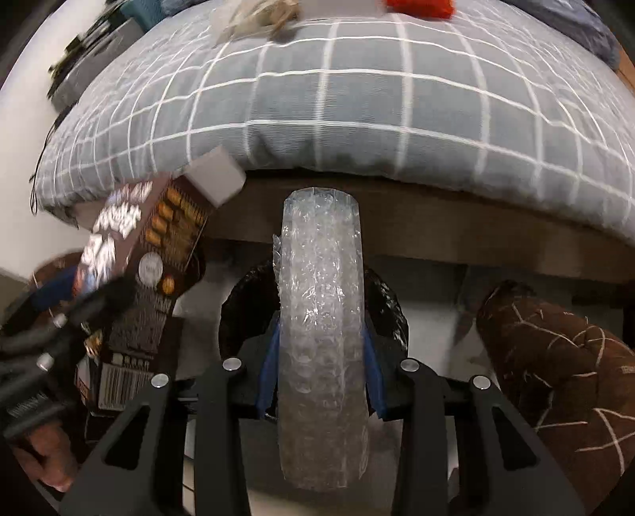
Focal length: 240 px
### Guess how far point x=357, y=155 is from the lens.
13.3 cm

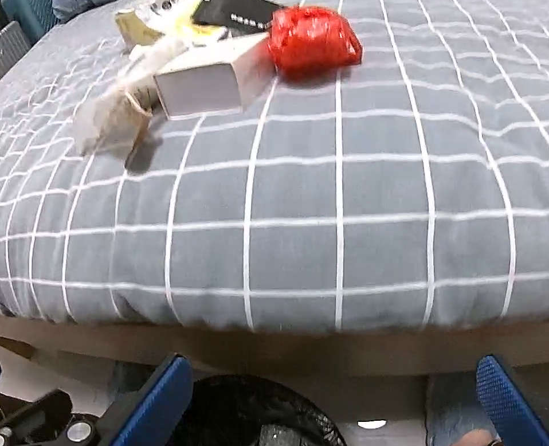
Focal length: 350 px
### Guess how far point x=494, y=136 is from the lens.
19.2 cm

